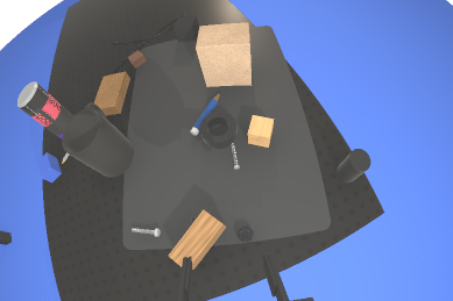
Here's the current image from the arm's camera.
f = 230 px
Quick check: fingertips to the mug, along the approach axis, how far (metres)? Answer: Approx. 0.146 metres.
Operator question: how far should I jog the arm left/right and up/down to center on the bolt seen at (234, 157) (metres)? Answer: Right: 0.021 metres, then up: 0.039 metres.
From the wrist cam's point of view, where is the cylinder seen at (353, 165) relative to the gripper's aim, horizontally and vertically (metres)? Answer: Right: 0.161 metres, then up: 0.046 metres.
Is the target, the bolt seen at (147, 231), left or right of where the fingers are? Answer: Left.
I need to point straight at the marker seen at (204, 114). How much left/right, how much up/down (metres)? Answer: Left: 0.023 metres, then up: 0.098 metres.
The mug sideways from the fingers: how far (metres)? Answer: Left: 0.154 metres.
